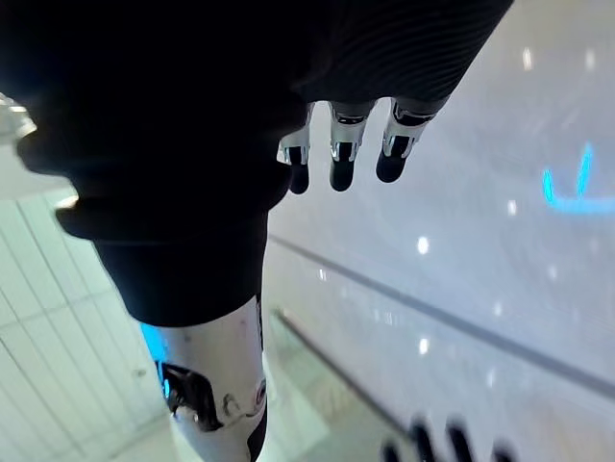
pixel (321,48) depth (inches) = 2
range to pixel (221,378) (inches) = 3
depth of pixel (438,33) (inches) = 2
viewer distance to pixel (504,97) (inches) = 6
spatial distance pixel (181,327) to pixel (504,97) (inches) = 8
